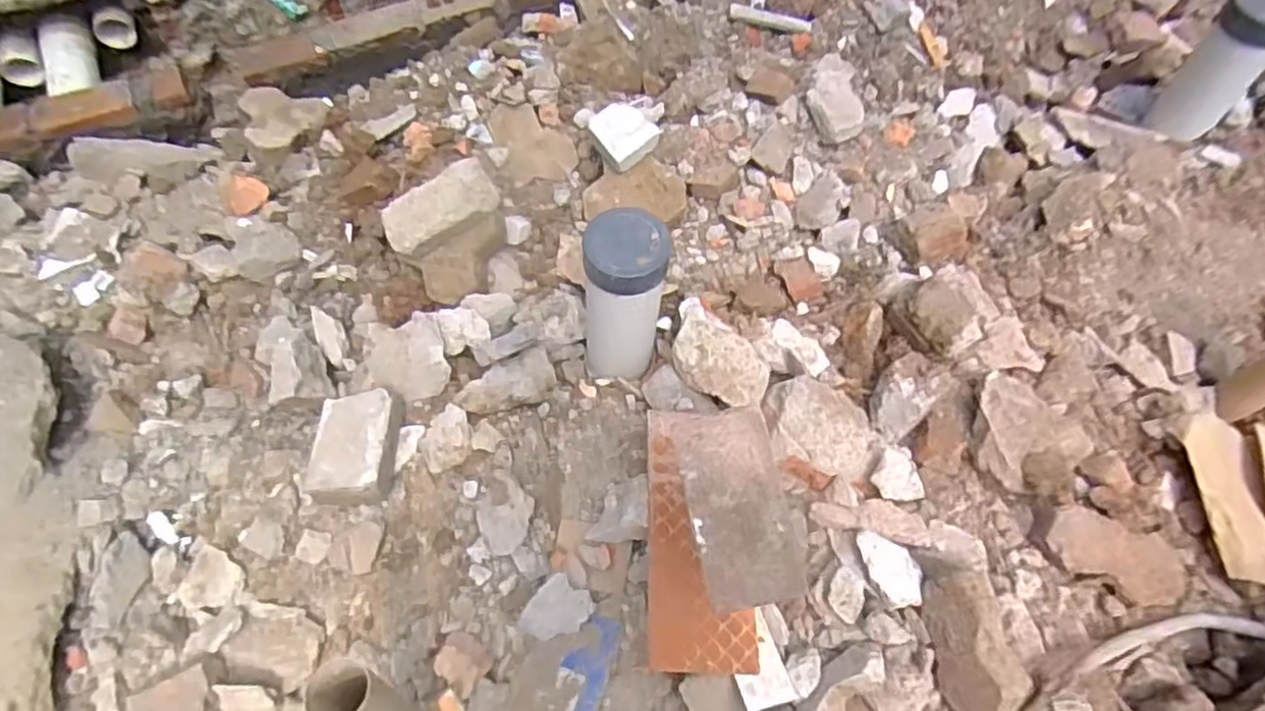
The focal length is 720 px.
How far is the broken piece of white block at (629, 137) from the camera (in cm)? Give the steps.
Opposite edges: (599, 110), (642, 159)
Real size ≈ 12.3 cm
Apparent size = √((642 − 599)² + (159 − 110)²) = 65 px
Depth = focal length × real size / apparent size = 720 × 12.3 / 65 = 136.2 cm
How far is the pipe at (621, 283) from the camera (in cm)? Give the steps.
Opposite edges: (626, 207), (626, 378)
Real size ≈ 26.1 cm
Apparent size = 378 − 207 = 171 px
Depth = focal length × real size / apparent size = 720 × 26.1 / 171 = 109.9 cm
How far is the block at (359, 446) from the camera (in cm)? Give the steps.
Opposite edges: (352, 394), (352, 504)
Real size ≈ 17.0 cm
Apparent size = 504 − 394 = 110 px
Depth = focal length × real size / apparent size = 720 × 17.0 / 110 = 111.3 cm
